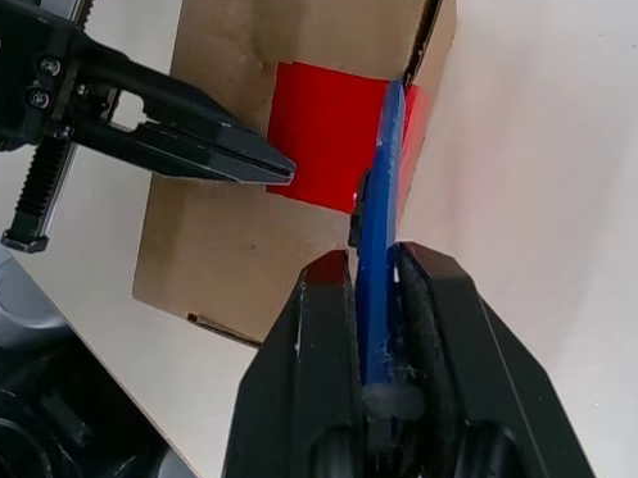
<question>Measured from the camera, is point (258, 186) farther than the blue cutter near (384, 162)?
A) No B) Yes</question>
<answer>B)</answer>
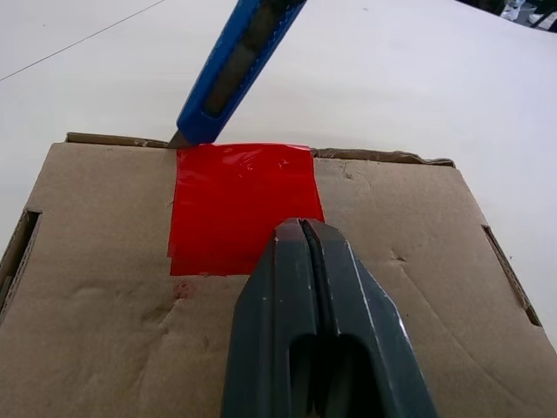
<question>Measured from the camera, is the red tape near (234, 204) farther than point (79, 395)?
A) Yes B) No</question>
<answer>A)</answer>
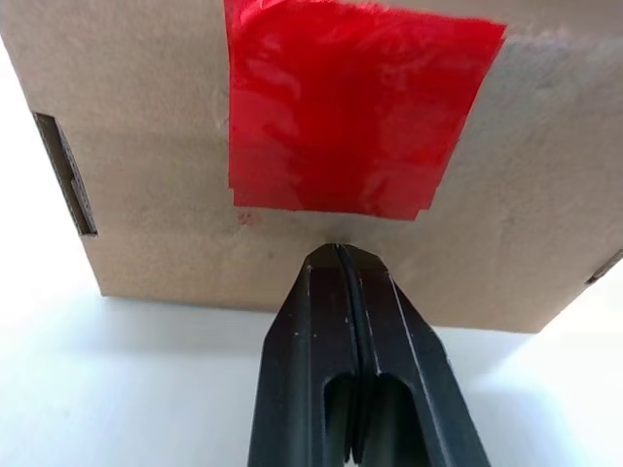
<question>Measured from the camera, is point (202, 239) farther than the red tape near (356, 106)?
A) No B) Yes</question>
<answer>B)</answer>
